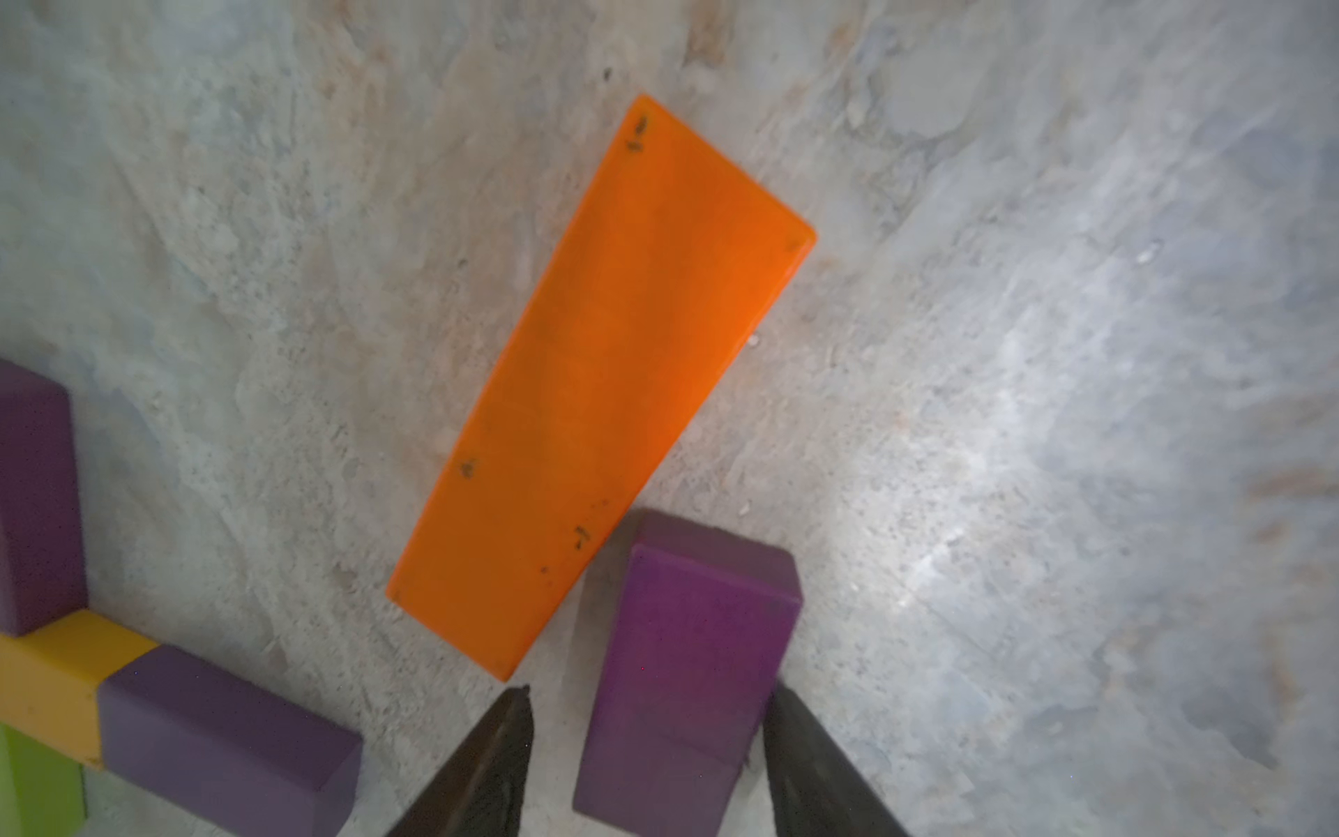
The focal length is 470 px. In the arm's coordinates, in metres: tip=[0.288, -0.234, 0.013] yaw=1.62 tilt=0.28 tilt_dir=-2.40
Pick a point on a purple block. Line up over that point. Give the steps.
Purple block: pixel (708, 658)
Where the gripper would land: (653, 697)
Offset right in the image ≈ 0.012 m
Offset up in the image ≈ 0.021 m
Image right, in the arm's axes = (cos(yaw), sin(yaw)) = (cos(1.62), sin(1.62)) = (-0.049, 0.999)
Image up, in the arm's axes = (-sin(yaw), cos(yaw)) = (-0.999, -0.049)
Move = offset right × image right + offset up × image up = 0.012 × (-0.049, 0.999) + 0.021 × (-0.999, -0.049) = (-0.022, 0.011) m
Goal = tip + move = (0.288, -0.234) + (-0.022, 0.011) = (0.266, -0.223) m
Length of the move = √((-0.022)² + 0.011²) = 0.025 m
Lined up to begin with (within 0.02 m)? 0.025 ≥ 0.02, so no
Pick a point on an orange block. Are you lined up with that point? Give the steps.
Orange block: pixel (681, 254)
Where the gripper would land: (653, 697)
Offset right in the image ≈ 0.007 m
Offset up in the image ≈ 0.080 m
Image right, in the arm's axes = (cos(yaw), sin(yaw)) = (cos(1.62), sin(1.62)) = (-0.049, 0.999)
Image up, in the arm's axes = (-sin(yaw), cos(yaw)) = (-0.999, -0.049)
Move = offset right × image right + offset up × image up = 0.007 × (-0.049, 0.999) + 0.080 × (-0.999, -0.049) = (-0.080, 0.003) m
Goal = tip + move = (0.288, -0.234) + (-0.080, 0.003) = (0.208, -0.231) m
Length of the move = √((-0.080)² + 0.003²) = 0.080 m
Lined up (within 0.02 m)? 0.080 ≥ 0.02, so no
